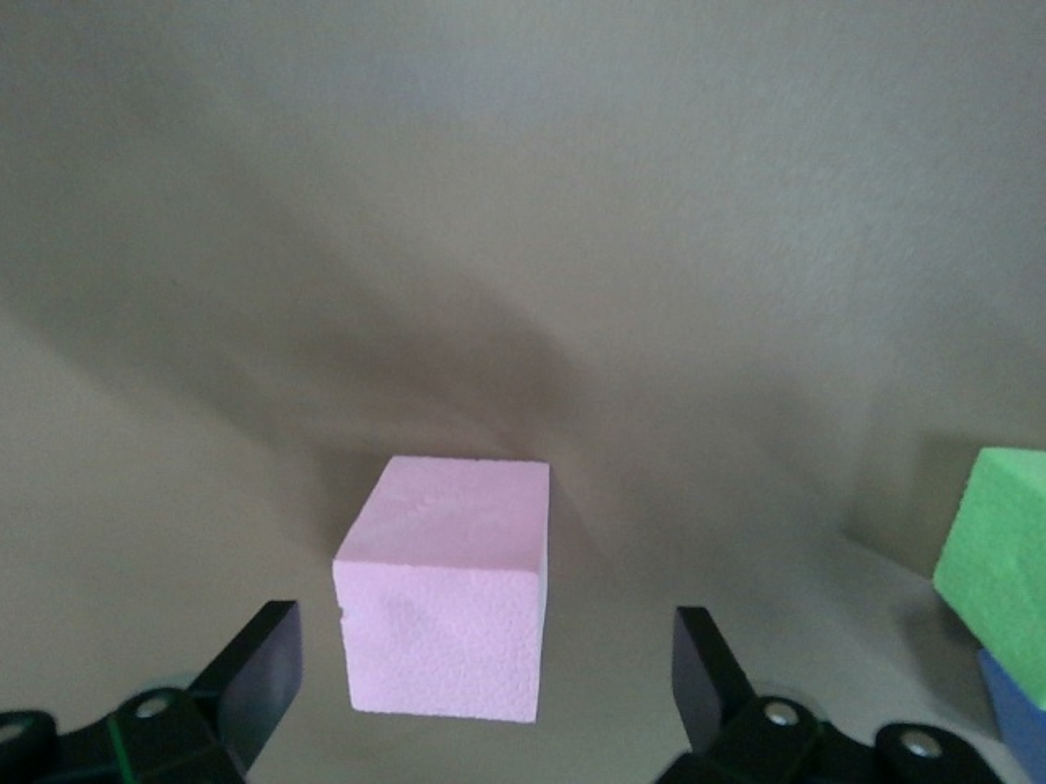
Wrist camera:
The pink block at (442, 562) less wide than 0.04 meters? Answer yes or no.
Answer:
No
